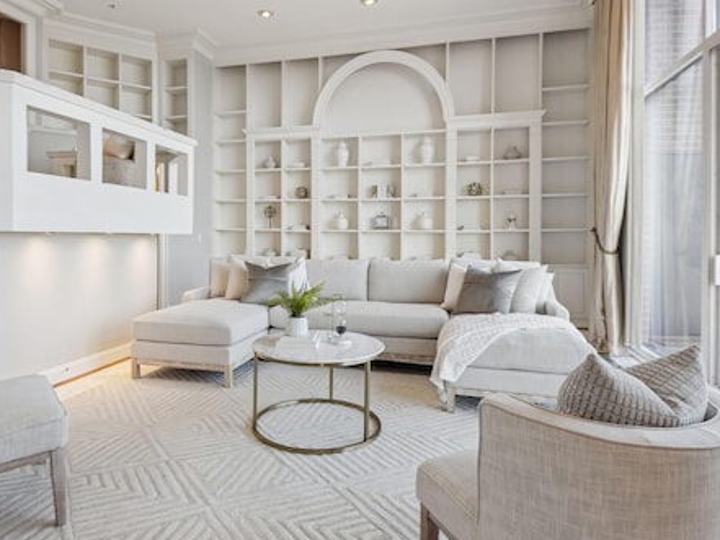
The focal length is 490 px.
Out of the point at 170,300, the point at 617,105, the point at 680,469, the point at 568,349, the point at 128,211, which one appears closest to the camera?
the point at 680,469

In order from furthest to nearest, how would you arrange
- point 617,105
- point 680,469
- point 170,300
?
point 170,300 > point 617,105 > point 680,469

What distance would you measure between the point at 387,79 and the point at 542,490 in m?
5.21

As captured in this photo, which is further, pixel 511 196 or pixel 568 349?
pixel 511 196

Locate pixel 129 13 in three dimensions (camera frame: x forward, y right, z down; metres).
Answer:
(4.64, -2.30, -2.56)

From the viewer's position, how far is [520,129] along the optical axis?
17.7 feet

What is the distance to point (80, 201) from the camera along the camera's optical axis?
3.01 m

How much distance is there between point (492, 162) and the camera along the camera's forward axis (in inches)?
206

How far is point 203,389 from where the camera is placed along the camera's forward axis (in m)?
3.28

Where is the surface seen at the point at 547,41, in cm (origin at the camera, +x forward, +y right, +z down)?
(529, 191, -237)

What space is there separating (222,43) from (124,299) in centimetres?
320

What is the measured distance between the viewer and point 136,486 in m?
1.99

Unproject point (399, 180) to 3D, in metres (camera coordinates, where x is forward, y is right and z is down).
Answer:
(5.69, 0.42, -1.03)

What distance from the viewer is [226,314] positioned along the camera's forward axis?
140 inches

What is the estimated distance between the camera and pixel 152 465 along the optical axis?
2183 mm

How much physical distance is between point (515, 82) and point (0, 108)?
4734mm

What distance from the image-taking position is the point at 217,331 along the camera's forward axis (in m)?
3.32

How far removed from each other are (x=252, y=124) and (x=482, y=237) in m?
3.00

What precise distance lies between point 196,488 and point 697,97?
372 cm

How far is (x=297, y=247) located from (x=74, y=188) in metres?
3.14

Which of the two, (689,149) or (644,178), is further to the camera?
(644,178)

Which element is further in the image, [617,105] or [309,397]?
[617,105]

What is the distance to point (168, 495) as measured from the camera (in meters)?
1.95
